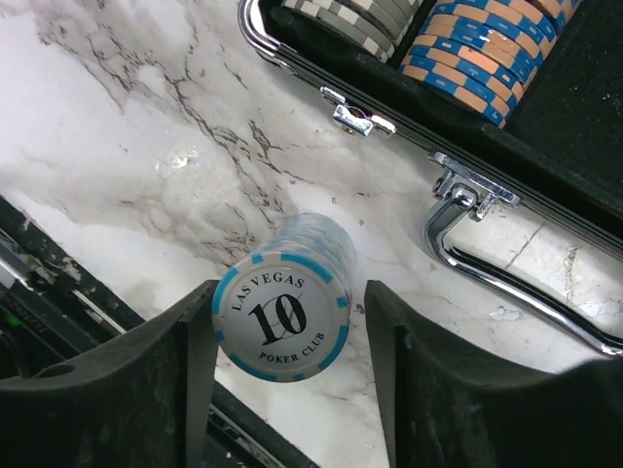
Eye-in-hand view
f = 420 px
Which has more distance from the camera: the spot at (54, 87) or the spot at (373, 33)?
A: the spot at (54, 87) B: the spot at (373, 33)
A: the spot at (54, 87)
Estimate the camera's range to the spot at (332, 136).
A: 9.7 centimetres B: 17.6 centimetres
B: 17.6 centimetres
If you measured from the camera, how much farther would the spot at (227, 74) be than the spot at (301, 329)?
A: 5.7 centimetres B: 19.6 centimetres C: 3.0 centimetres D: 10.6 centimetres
A: 5.7 centimetres
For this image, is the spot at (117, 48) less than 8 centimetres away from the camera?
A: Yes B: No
B: No
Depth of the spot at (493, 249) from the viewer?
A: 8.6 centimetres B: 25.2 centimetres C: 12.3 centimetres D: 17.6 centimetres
D: 17.6 centimetres
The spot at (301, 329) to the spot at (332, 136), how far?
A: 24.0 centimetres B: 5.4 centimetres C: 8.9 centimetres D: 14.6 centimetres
C: 8.9 centimetres
